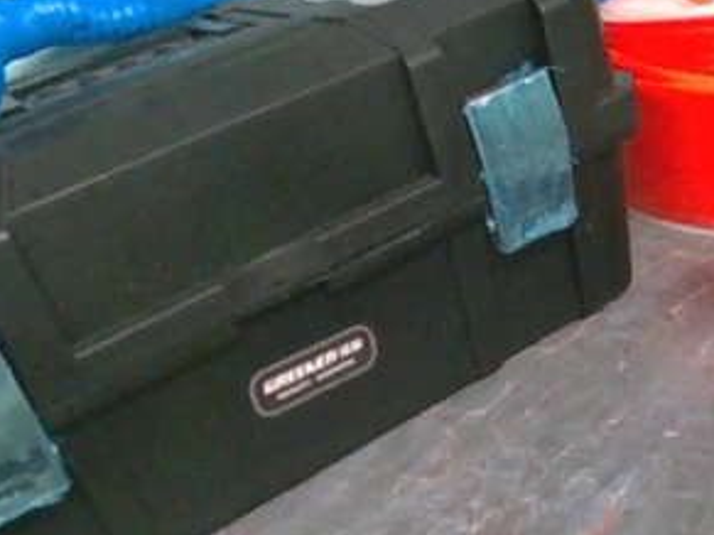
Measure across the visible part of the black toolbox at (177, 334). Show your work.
True size ≈ 22.8 cm
Opposite edges: (80, 63), (242, 513)
Size in the image = √((242 − 80)² + (513 − 63)²) = 478 px
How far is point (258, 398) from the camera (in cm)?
41.4
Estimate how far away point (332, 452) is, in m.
0.456
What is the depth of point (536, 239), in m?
0.450
